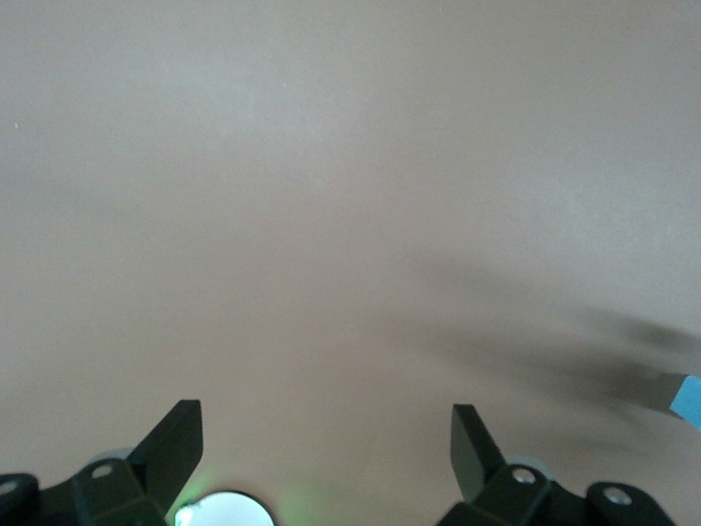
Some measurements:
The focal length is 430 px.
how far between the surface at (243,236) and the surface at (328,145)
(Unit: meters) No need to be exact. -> It's about 0.18 meters.
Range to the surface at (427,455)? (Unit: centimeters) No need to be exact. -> About 67 centimeters.
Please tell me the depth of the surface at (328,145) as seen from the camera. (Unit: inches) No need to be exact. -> 23 inches, roughly.
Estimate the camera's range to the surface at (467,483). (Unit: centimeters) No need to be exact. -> About 13 centimeters.
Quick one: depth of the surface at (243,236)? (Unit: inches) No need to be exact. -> Its depth is about 24 inches.
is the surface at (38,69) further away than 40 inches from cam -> No.
